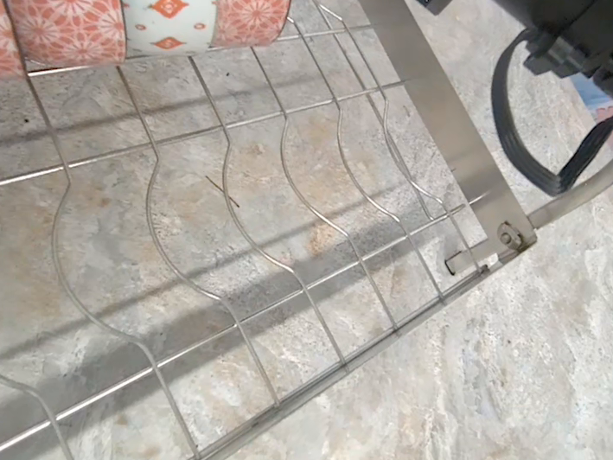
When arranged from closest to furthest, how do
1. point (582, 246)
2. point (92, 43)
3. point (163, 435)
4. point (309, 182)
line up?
point (92, 43) → point (163, 435) → point (309, 182) → point (582, 246)

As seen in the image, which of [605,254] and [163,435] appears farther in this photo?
[605,254]

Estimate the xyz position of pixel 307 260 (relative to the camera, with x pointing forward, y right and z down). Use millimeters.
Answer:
(327, 1, 16)

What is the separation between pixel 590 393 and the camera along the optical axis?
0.411 m

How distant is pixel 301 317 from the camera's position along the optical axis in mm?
313

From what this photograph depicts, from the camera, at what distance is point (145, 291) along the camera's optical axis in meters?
0.275

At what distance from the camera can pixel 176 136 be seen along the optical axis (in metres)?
0.313

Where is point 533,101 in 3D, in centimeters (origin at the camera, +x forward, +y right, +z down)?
(51.8, 20.6, -10.9)

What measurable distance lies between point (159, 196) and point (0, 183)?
0.071 metres

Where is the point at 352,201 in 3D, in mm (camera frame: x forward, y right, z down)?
(361, 29, -17)

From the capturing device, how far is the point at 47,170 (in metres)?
0.271

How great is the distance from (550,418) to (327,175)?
210 millimetres

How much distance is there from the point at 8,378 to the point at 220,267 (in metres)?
0.104

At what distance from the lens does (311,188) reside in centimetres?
34.8

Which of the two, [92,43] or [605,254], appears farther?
[605,254]

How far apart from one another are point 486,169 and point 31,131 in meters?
0.248

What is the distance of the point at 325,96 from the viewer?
0.382 meters

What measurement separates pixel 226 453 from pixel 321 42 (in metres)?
0.259

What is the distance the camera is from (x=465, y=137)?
354 millimetres

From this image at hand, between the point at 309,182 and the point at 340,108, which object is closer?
the point at 309,182

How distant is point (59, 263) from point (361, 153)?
0.657 feet

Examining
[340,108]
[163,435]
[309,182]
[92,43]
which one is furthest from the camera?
[340,108]

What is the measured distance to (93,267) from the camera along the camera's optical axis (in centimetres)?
26.7
